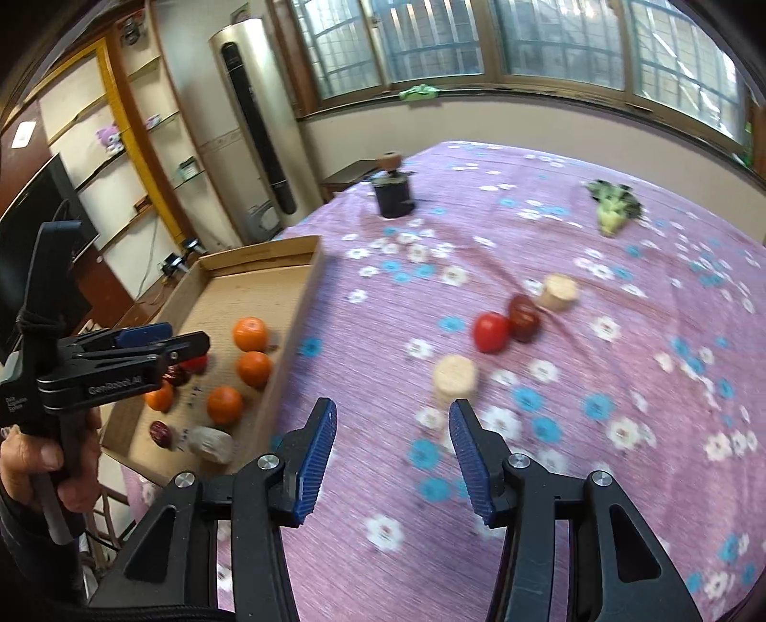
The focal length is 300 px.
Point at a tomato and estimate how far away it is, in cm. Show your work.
Location: (490, 327)
Edge pixels: (490, 312), (490, 352)
Size in pixels = 352 − 312 = 40 px
Physical size ≈ 3.0 cm
Depth = focal length × physical size ÷ size in pixels = 300 × 3.0 ÷ 40 = 22.5 cm
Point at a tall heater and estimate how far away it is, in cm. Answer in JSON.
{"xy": [280, 169], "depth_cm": 160.6}
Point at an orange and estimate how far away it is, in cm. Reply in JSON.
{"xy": [251, 333], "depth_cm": 25.4}
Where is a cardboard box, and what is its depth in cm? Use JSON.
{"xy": [269, 282], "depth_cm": 34.8}
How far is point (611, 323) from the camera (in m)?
0.21
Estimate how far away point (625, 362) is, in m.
0.18
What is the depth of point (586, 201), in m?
0.35
